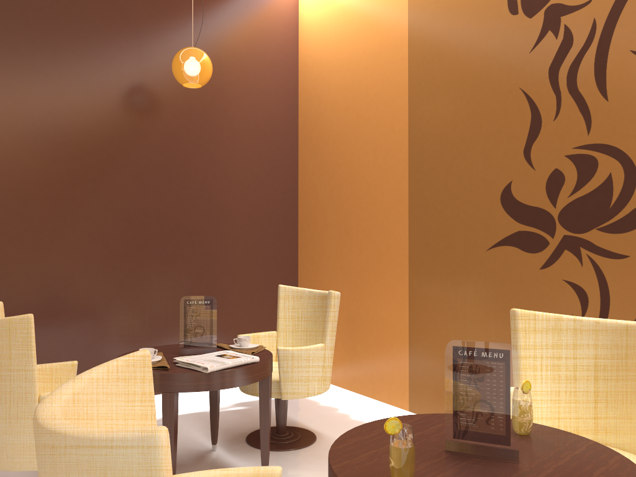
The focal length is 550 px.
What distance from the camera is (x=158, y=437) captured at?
2.66ft

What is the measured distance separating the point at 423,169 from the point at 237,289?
6.61ft

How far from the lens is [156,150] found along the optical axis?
4497 millimetres

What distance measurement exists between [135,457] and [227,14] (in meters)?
4.73

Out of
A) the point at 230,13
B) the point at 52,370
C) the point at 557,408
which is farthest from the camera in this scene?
the point at 230,13

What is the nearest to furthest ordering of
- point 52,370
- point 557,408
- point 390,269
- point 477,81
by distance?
1. point 557,408
2. point 52,370
3. point 477,81
4. point 390,269

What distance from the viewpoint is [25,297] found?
3.86 metres

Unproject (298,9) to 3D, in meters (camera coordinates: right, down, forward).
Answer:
(-0.19, -2.22, 5.33)

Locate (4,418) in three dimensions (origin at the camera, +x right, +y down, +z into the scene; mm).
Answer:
(-1305, 751, 2294)

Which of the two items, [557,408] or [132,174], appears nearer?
[557,408]

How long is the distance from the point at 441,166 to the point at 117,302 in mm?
2658

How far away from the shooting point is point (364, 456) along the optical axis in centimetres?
161

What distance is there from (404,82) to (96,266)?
270cm

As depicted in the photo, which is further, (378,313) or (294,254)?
(294,254)

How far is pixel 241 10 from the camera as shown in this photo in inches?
196

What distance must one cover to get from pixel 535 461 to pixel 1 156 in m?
3.75

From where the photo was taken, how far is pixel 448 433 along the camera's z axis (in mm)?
1660

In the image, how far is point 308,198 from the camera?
515 cm

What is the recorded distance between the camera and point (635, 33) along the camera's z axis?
8.94 feet

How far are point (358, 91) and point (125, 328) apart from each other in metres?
2.67

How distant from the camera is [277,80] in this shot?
5187mm

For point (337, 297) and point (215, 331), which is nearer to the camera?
point (215, 331)

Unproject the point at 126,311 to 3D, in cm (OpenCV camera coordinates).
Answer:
(-151, 57, 433)
